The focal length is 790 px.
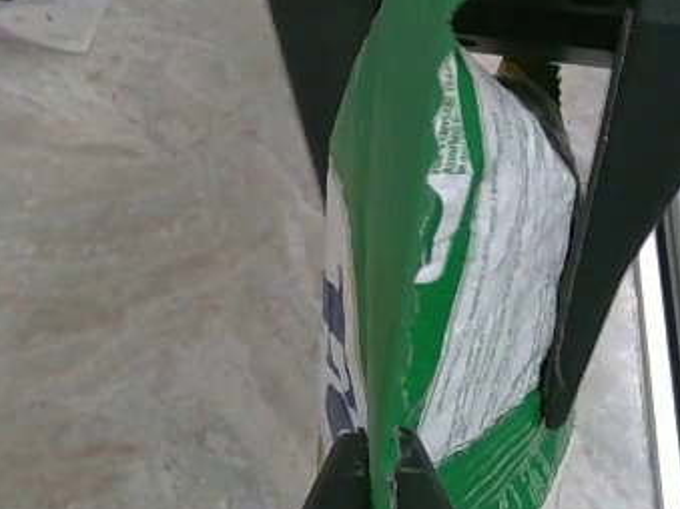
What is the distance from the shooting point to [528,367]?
0.13 meters

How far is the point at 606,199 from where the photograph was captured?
0.12 m

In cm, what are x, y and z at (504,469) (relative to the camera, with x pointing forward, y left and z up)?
(13.0, -2.7, -3.5)

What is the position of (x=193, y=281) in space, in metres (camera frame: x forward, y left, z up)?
(0.339, 0.062, -0.011)

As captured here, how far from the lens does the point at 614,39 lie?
0.15m

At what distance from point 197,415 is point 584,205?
0.22 meters

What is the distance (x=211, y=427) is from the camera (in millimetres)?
317

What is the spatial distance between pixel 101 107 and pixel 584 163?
8.92 inches

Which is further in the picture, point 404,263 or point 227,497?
point 227,497

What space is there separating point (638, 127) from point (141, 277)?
0.851 feet

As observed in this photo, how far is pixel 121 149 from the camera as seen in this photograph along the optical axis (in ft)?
1.19

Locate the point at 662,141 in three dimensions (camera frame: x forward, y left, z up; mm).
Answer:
(119, -50, 18)

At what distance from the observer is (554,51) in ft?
0.52

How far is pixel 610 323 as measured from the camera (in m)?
0.32

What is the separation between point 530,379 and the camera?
135mm

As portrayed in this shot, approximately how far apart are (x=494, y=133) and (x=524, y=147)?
0.035 ft

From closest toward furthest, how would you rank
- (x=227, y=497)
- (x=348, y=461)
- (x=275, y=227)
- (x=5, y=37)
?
(x=348, y=461), (x=227, y=497), (x=275, y=227), (x=5, y=37)

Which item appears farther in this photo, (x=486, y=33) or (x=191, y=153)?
(x=191, y=153)

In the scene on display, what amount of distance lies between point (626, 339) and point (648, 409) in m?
0.03

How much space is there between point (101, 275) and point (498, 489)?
0.827 feet

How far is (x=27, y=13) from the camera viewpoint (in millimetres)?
358

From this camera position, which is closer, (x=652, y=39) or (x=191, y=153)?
(x=652, y=39)

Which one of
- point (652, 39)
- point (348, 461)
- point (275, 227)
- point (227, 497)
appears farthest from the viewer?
point (275, 227)
